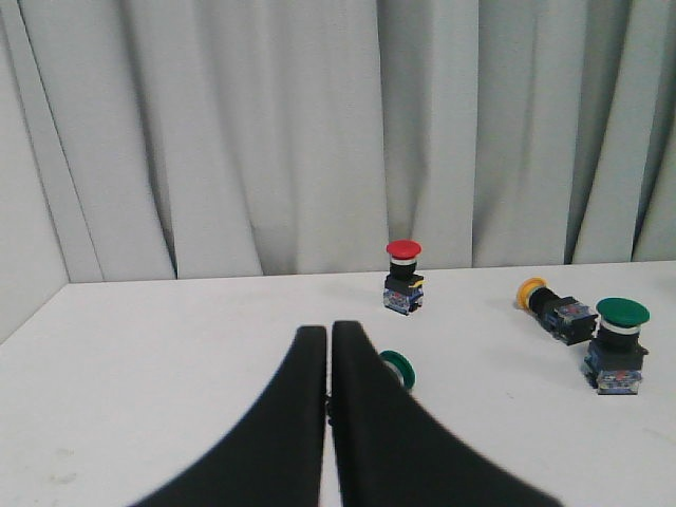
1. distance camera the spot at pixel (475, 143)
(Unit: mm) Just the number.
617
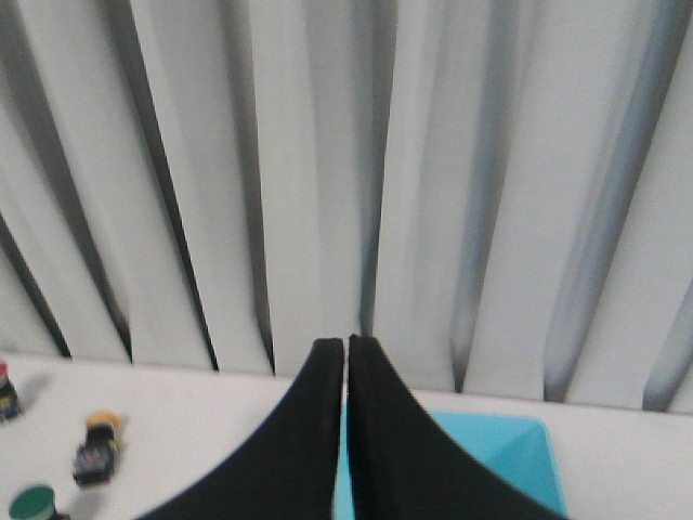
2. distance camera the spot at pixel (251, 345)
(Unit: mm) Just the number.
678
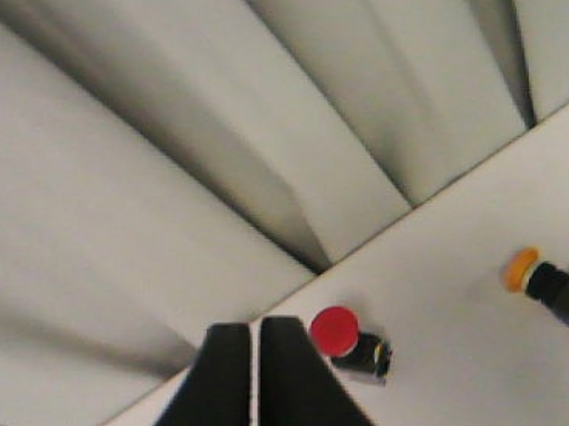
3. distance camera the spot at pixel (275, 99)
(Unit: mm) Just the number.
488
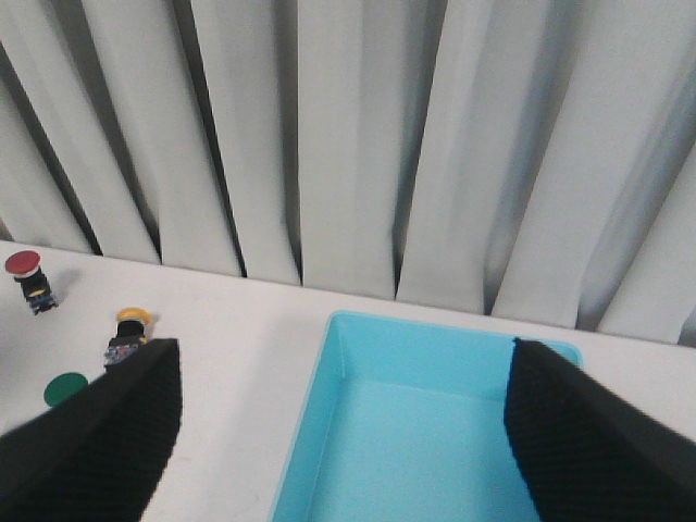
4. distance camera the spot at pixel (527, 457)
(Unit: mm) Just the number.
107
